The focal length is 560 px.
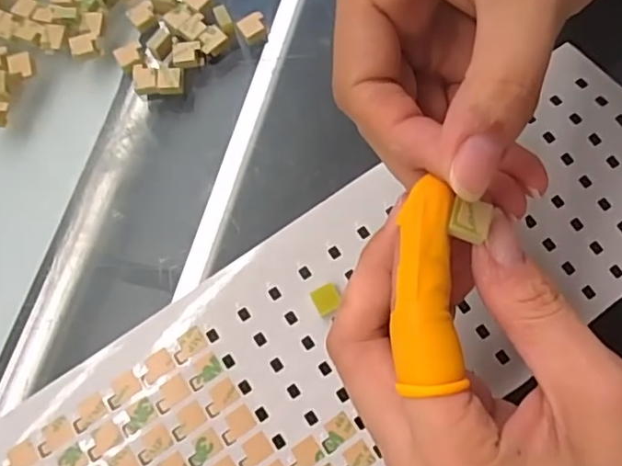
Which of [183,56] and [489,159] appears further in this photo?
[183,56]

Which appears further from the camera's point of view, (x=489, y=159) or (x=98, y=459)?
(x=98, y=459)

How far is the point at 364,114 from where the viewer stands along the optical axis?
150mm

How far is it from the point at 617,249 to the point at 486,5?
13.2cm

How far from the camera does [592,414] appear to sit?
13.1 cm

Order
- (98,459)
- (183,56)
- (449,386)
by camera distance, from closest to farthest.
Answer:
1. (449,386)
2. (98,459)
3. (183,56)

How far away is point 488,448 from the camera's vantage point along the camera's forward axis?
0.126 m

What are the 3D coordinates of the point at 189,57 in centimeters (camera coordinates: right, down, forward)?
(-5.4, -7.9, 25.5)

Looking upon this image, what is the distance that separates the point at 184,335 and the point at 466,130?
5.54 inches

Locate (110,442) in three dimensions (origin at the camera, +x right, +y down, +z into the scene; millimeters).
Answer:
(-74, 78, 212)

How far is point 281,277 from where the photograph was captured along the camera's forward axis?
22.5cm

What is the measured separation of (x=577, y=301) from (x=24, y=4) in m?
0.279

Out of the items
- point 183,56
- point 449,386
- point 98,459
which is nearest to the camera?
point 449,386

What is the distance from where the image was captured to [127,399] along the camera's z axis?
216 millimetres

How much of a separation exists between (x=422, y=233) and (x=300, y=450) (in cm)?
10.9

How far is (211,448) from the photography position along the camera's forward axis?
20.9 centimetres

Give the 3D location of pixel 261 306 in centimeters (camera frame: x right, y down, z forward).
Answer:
(-1.9, 2.9, 22.2)

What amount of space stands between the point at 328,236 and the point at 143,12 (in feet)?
0.450

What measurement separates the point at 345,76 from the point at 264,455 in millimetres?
139

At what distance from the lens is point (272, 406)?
212mm

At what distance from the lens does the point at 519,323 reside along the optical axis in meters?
0.141

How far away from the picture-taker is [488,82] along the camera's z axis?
129mm
